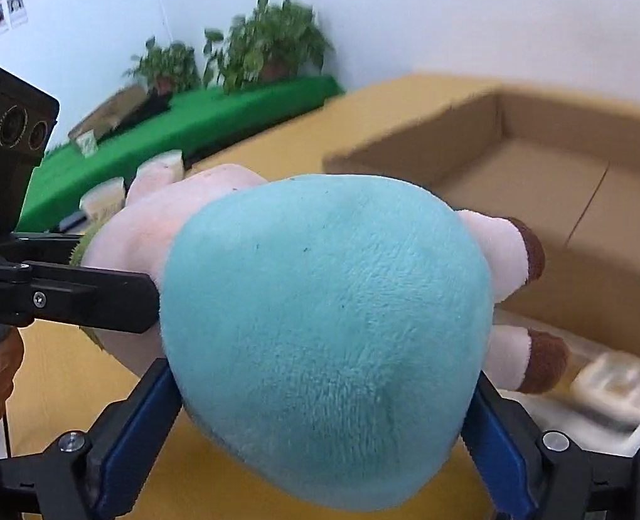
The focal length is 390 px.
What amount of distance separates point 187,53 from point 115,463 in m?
2.276

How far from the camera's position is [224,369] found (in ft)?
0.277

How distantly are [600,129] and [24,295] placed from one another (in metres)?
0.558

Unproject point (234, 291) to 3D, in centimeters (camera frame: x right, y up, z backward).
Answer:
(-1.8, -0.7, -8.2)

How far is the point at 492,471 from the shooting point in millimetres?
74

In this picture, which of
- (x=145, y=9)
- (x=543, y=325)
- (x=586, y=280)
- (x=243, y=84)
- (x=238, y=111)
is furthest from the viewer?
(x=145, y=9)

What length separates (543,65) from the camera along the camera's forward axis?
0.763 metres

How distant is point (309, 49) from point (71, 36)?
160.0 cm

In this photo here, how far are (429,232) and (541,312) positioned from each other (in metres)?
0.172

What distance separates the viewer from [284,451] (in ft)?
0.275

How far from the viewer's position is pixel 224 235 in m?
0.085

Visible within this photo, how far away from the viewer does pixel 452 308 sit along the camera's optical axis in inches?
3.04

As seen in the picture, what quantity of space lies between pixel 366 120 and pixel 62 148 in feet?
5.456

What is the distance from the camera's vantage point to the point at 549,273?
0.620 ft

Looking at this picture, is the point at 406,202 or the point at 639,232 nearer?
the point at 406,202

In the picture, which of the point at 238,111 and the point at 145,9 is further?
the point at 145,9

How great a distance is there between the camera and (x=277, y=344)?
0.256ft

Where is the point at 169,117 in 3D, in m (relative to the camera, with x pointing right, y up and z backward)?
(-0.550, 0.523, -1.274)

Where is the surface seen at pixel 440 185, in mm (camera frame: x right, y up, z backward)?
(135, 82, -411)

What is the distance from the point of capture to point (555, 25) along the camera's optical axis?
0.673m

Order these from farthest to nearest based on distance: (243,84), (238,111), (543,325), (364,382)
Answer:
(243,84), (238,111), (543,325), (364,382)

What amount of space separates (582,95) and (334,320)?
3.040 ft
